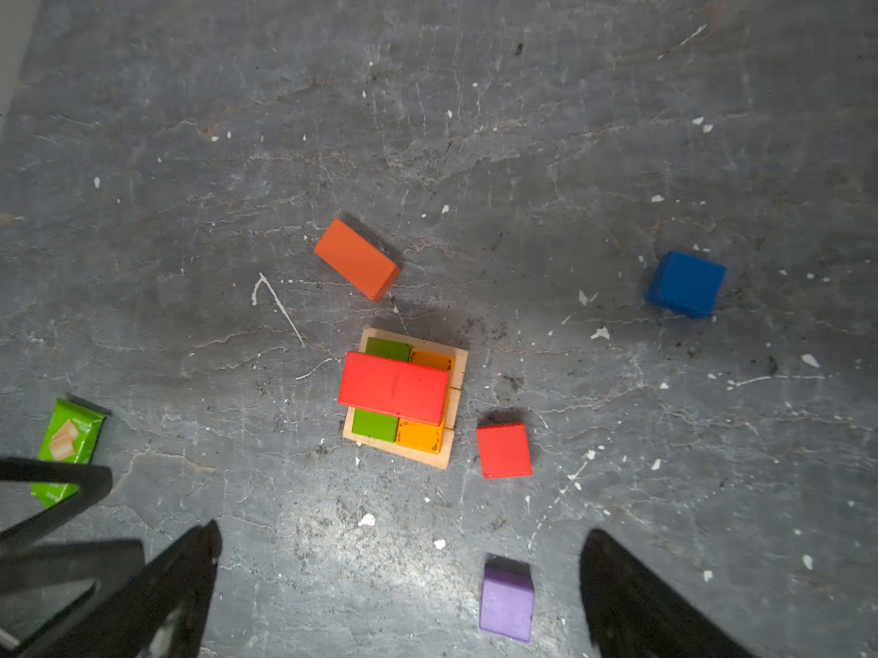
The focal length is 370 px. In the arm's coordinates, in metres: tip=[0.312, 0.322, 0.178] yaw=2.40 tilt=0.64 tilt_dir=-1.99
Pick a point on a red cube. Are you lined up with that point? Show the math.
Red cube: pixel (505, 451)
Spot straight below the gripper: (448, 449)
Gap right in the picture ≈ 0.035 m
Gap up in the picture ≈ 0.000 m
Picture right, in the arm's axes = (cos(yaw), sin(yaw)) = (cos(2.40), sin(2.40)) = (-0.737, 0.675)
Picture up, in the arm's axes = (-sin(yaw), cos(yaw)) = (-0.675, -0.737)
Move = gap right × picture right + gap up × picture up = 0.035 × (-0.737, 0.675) + 0.000 × (-0.675, -0.737) = (-0.026, 0.024) m
Target = tip + move = (0.312, 0.322) + (-0.026, 0.024) = (0.286, 0.346) m
Distance to move = √((-0.026)² + 0.024²) = 0.035 m
Lined up (within 0.02 m)? 0.035 ≥ 0.02, so no
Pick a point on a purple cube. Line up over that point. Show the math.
Purple cube: pixel (506, 601)
Spot straight below the gripper: (448, 449)
Gap right in the picture ≈ 0.033 m
Gap up in the picture ≈ -0.082 m
Picture right, in the arm's axes = (cos(yaw), sin(yaw)) = (cos(2.40), sin(2.40)) = (-0.737, 0.675)
Picture up, in the arm's axes = (-sin(yaw), cos(yaw)) = (-0.675, -0.737)
Move = gap right × picture right + gap up × picture up = 0.033 × (-0.737, 0.675) + (-0.082) × (-0.675, -0.737) = (0.031, 0.083) m
Target = tip + move = (0.312, 0.322) + (0.031, 0.083) = (0.343, 0.405) m
Distance to move = √(0.031² + 0.083²) = 0.089 m
Lined up to begin with (within 0.02 m)? 0.089 ≥ 0.02, so no
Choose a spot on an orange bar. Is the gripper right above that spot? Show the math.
Orange bar: pixel (357, 260)
Spot straight below the gripper: (448, 449)
Gap right in the picture ≈ -0.063 m
Gap up in the picture ≈ 0.122 m
Picture right, in the arm's axes = (cos(yaw), sin(yaw)) = (cos(2.40), sin(2.40)) = (-0.737, 0.675)
Picture up, in the arm's axes = (-sin(yaw), cos(yaw)) = (-0.675, -0.737)
Move = gap right × picture right + gap up × picture up = -0.063 × (-0.737, 0.675) + 0.122 × (-0.675, -0.737) = (-0.036, -0.132) m
Target = tip + move = (0.312, 0.322) + (-0.036, -0.132) = (0.276, 0.190) m
Distance to move = √((-0.036)² + (-0.132)²) = 0.137 m
Lined up (within 0.02 m)? 0.137 ≥ 0.02, so no
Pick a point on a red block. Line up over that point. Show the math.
Red block: pixel (395, 386)
Spot straight below the gripper: (448, 449)
Gap right in the picture ≈ -0.025 m
Gap up in the picture ≈ 0.038 m
Picture right, in the arm's axes = (cos(yaw), sin(yaw)) = (cos(2.40), sin(2.40)) = (-0.737, 0.675)
Picture up, in the arm's axes = (-sin(yaw), cos(yaw)) = (-0.675, -0.737)
Move = gap right × picture right + gap up × picture up = -0.025 × (-0.737, 0.675) + 0.038 × (-0.675, -0.737) = (-0.007, -0.045) m
Target = tip + move = (0.312, 0.322) + (-0.007, -0.045) = (0.305, 0.277) m
Distance to move = √((-0.007)² + (-0.045)²) = 0.046 m
Lined up to begin with (within 0.02 m)? 0.046 ≥ 0.02, so no
